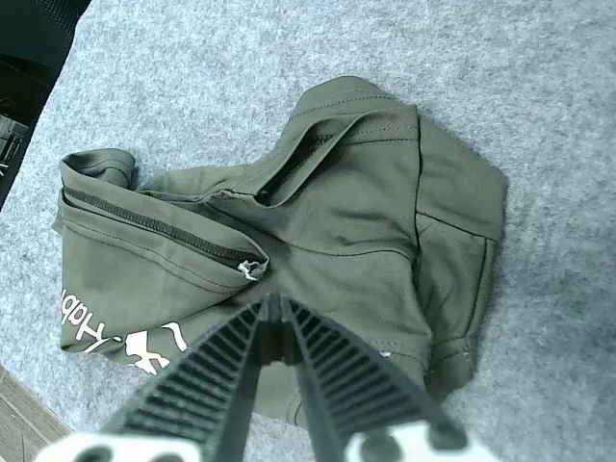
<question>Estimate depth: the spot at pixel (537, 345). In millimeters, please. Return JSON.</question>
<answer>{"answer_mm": 201}</answer>
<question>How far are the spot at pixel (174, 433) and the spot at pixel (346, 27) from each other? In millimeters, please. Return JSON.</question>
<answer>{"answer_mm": 253}</answer>
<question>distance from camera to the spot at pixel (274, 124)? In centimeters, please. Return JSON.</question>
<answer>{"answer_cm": 27.7}</answer>
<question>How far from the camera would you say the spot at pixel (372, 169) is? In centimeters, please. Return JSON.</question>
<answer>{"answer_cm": 23.3}</answer>
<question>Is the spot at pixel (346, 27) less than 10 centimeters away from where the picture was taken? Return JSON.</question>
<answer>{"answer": false}</answer>
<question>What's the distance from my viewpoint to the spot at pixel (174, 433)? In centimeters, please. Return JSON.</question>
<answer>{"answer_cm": 8.2}</answer>
